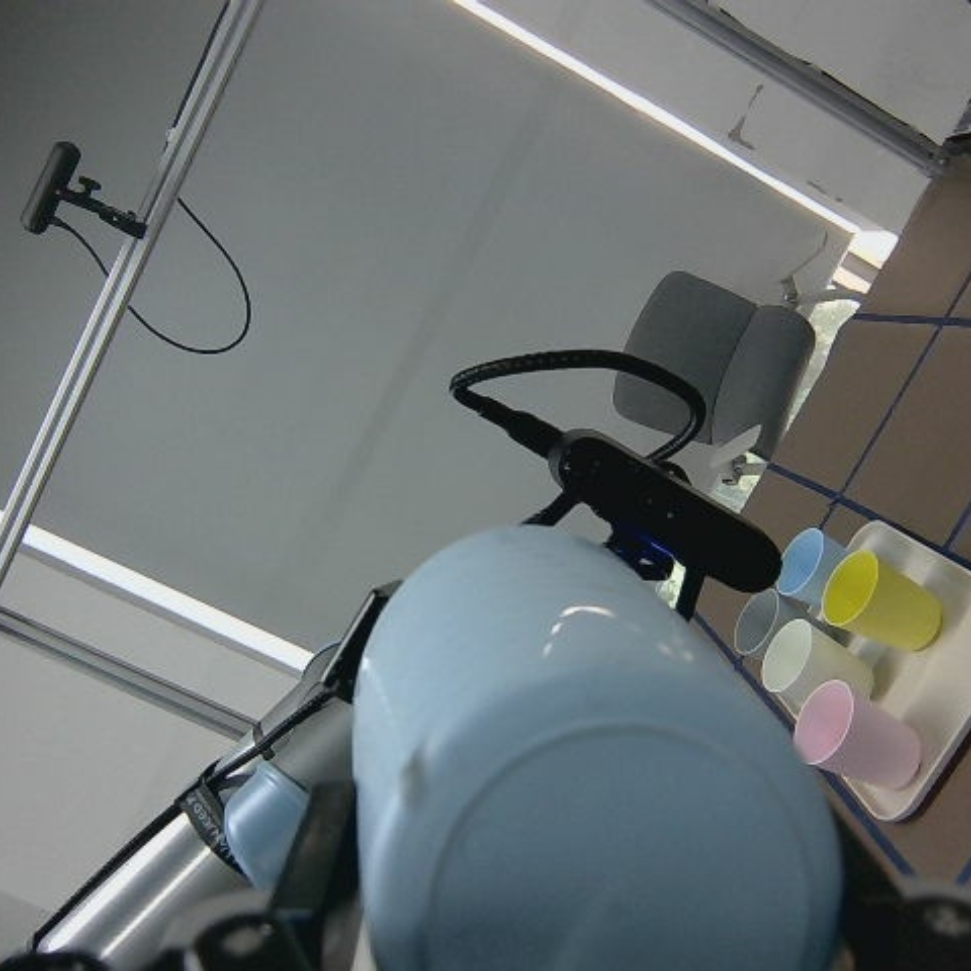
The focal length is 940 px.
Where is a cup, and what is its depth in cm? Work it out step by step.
Position in the image: (846, 737)
Opposite edges: (838, 771), (880, 709)
Apparent span = √((880 − 838)² + (771 − 709)²) = 75 px
Physical span ≈ 6.3 cm
Distance = focal length × physical span ÷ apparent span = 940 × 6.3 ÷ 75 = 79.0 cm
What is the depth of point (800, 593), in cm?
95.5
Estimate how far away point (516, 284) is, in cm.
232.4
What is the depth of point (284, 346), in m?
2.326
